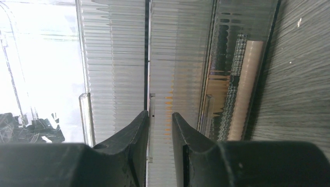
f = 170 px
Please tell me the depth of point (166, 152) as seen from the camera.
Answer:
158 millimeters
I want to know how far point (295, 120) is from the camera.
Answer:
123 millimeters
Does the gap between the lens and point (177, 43) exceed 290 millimeters? Return a boolean.
Answer:
false
Between point (260, 110) and point (280, 139), what's closest to the camera?
Answer:
point (280, 139)
What depth does the camera see point (49, 120) at?
Answer:
311 millimeters
does point (155, 63) exceed 76 millimeters in distance from the camera
Return a boolean.
Answer:
true
